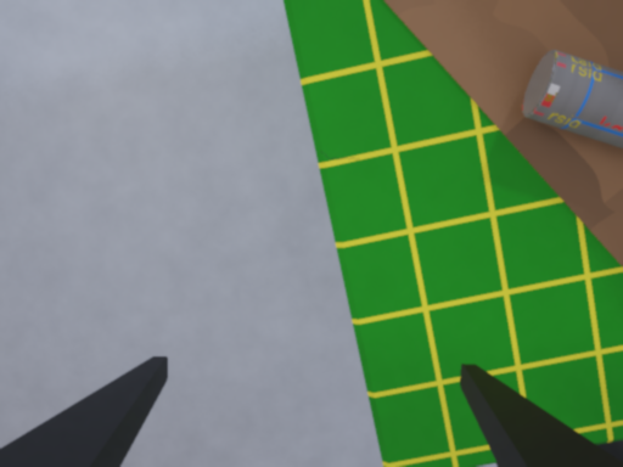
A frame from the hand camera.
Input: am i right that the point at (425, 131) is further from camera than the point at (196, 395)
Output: No
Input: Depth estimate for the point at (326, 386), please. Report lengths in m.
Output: 1.066 metres
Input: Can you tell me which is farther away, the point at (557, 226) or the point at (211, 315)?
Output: The point at (211, 315)
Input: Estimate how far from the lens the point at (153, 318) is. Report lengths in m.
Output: 1.051 metres
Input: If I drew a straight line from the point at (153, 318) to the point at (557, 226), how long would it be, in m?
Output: 0.951 metres
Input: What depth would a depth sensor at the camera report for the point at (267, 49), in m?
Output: 0.965 metres
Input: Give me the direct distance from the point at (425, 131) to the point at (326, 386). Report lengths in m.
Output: 0.941 metres
